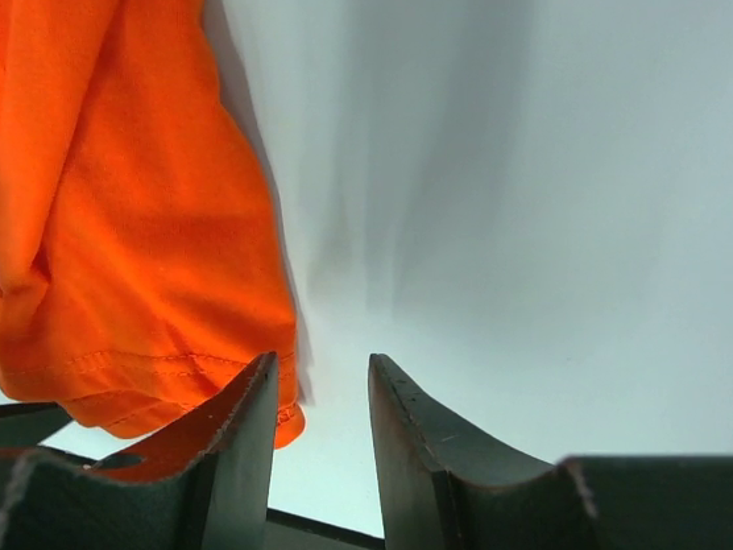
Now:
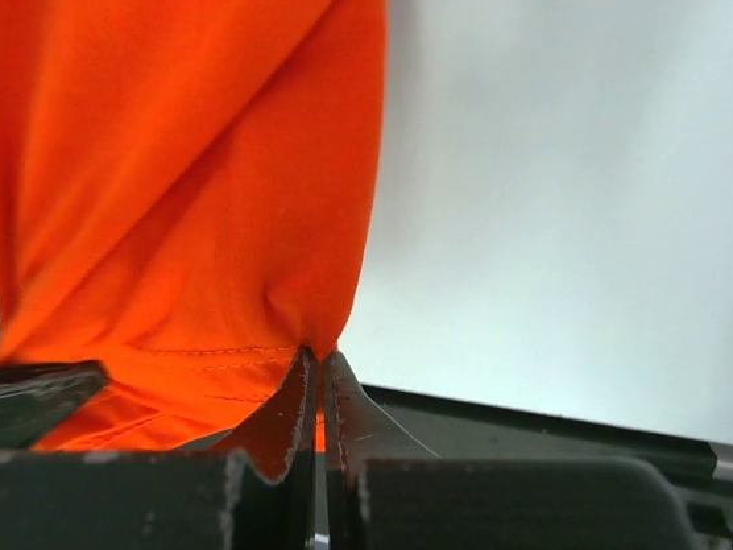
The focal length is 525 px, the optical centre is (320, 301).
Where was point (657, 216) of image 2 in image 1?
[601, 418]
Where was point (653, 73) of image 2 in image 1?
[588, 274]
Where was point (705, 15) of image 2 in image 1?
[654, 217]
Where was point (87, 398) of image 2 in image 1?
moved
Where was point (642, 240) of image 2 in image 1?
[585, 437]
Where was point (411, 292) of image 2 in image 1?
[328, 449]
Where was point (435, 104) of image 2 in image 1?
[321, 281]
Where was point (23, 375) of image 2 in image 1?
moved
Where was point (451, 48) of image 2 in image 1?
[330, 224]
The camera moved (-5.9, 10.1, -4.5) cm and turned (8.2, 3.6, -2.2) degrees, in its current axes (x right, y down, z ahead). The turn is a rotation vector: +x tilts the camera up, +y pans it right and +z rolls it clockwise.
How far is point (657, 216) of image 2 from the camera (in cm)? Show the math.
Match in image 1: (601, 418)
Lens distortion: small
With the camera's turn undone = (601, 418) rotated by (-8.2, -3.6, 2.2) degrees = (565, 505)
Disparity in y = 505 - 216 = 289 px
Pixels from centre = 505 - 301 = 204 px
Depth = (focal length · move down - pixels from centre · move ahead) / disparity = (525 · 10.1 - 204 · (-4.5)) / 289 = (5302.5 - (-918)) / 289 = 6220.5 / 289 = 21.5 cm
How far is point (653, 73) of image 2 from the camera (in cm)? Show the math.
Match in image 1: (588, 274)
Lens distortion: small
With the camera's turn undone = (588, 274) rotated by (-8.2, -3.6, 2.2) degrees = (548, 358)
Disparity in y = 358 - 73 = 285 px
Pixels from centre = 358 - 301 = 57 px
Depth = (focal length · move down - pixels from centre · move ahead) / disparity = (525 · 10.1 - 57 · (-4.5)) / 285 = (5302.5 - (-256.5)) / 285 = 5559 / 285 = 19.5 cm
